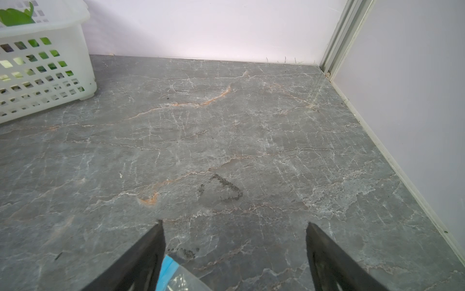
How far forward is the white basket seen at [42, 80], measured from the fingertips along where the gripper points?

15.5 cm

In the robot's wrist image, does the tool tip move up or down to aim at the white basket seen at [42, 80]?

up

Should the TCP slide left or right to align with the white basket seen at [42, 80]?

left

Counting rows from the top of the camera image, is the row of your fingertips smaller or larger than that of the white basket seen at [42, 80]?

larger

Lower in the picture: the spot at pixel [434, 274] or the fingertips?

the spot at pixel [434, 274]

